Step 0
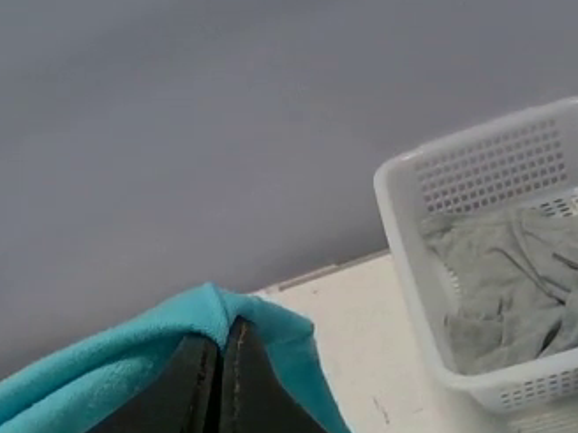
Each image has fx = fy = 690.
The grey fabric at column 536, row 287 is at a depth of 0.717m.
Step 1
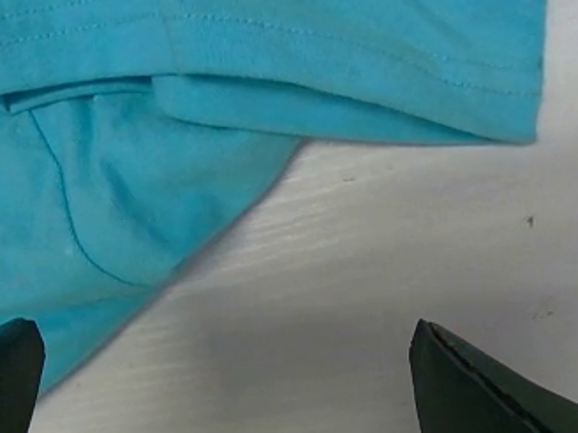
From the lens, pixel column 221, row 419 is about 0.211m away.
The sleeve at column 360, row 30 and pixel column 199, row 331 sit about 0.098m from each other.
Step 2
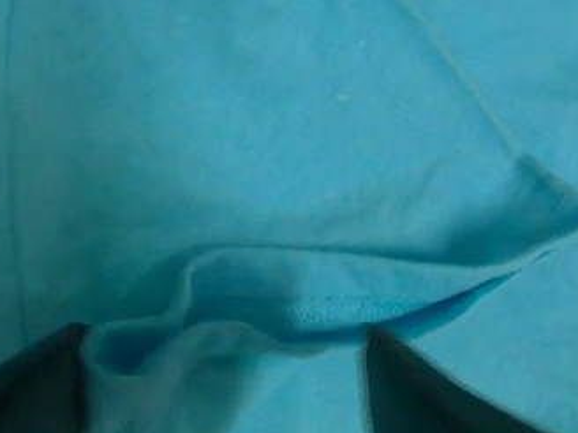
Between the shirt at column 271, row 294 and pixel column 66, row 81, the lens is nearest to pixel column 66, row 81.
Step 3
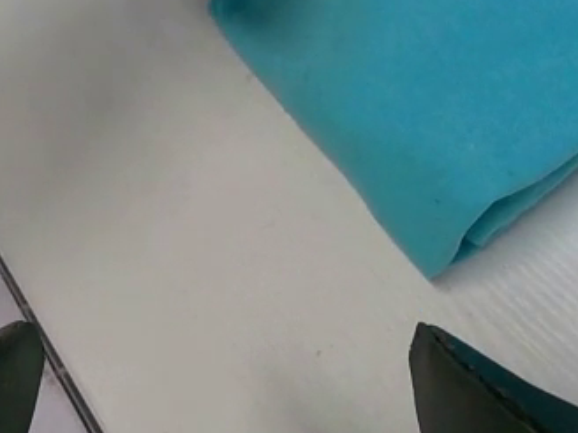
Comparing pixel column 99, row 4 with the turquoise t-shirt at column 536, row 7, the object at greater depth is pixel column 99, row 4.
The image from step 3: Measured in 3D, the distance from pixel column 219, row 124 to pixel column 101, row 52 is 0.109m.
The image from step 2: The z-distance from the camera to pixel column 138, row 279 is 0.164m.
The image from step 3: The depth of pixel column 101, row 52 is 0.420m.
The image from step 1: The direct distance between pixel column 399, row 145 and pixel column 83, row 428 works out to 0.132m.
